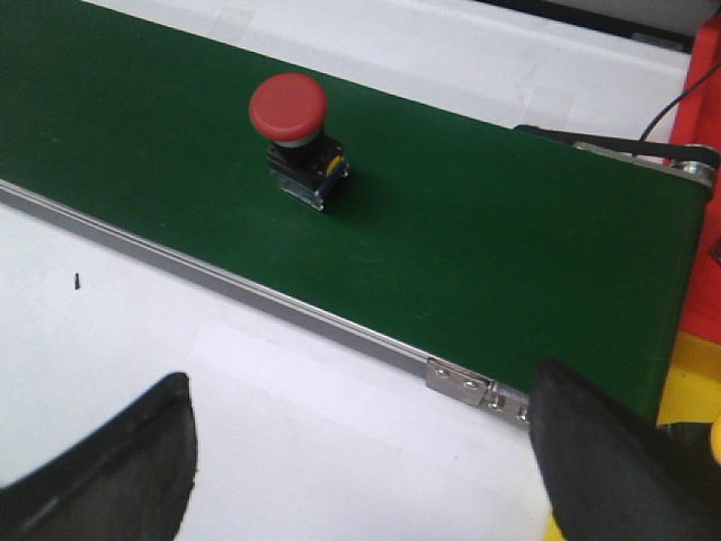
Do you know how far the fingertips are from the red round cap, in cm?
Measured at the fingertips, my distance to the red round cap is 17.4 cm.
how far forward along the tool axis is the green conveyor belt relative to the finger tips
Answer in cm.
To be level with the green conveyor belt, the gripper must still advance 18.7 cm.
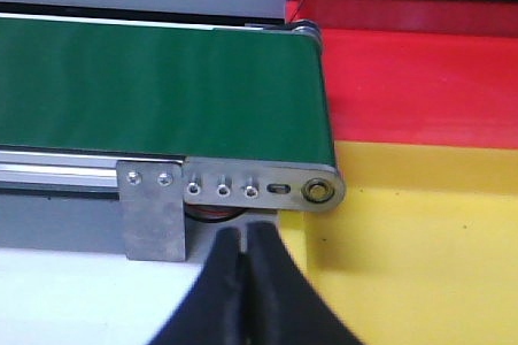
Do you know how far the fingertips are from the yellow tray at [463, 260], in cm?
Measured at the fingertips, my distance to the yellow tray is 24.0 cm.
how far forward along the tool axis is the metal bracket at [151, 185] relative to the finger tips
Answer in cm.
To be level with the metal bracket at [151, 185], the gripper must still advance 16.2 cm.
